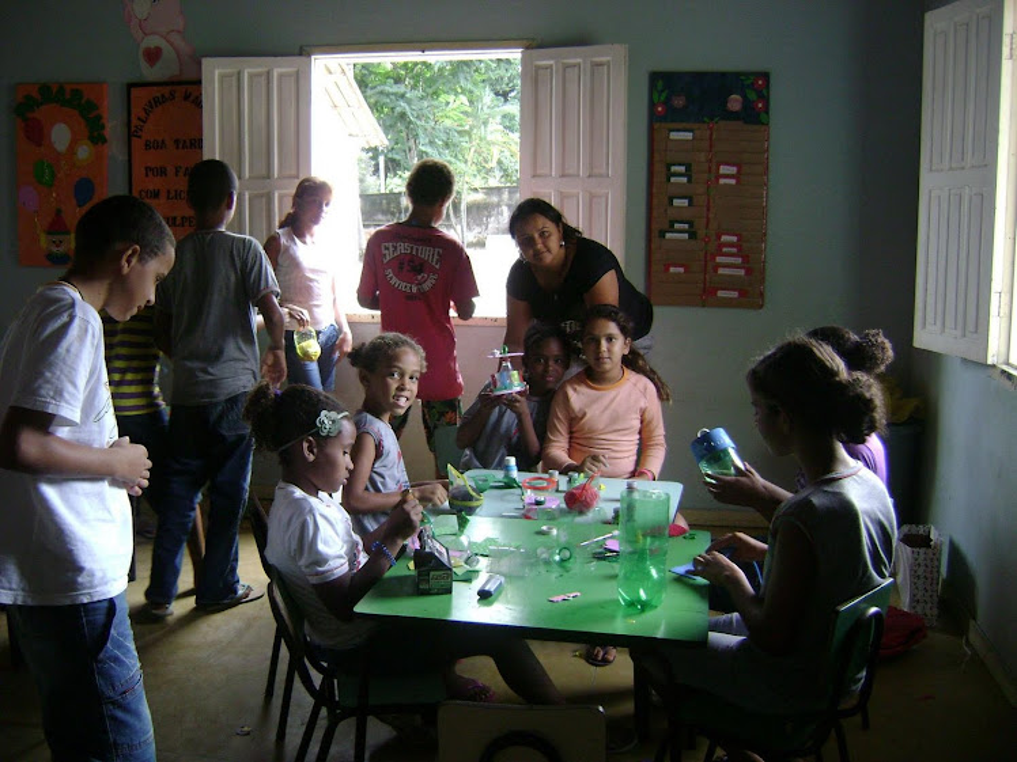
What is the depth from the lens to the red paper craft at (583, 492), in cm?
270.9
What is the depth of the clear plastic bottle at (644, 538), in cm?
204.5
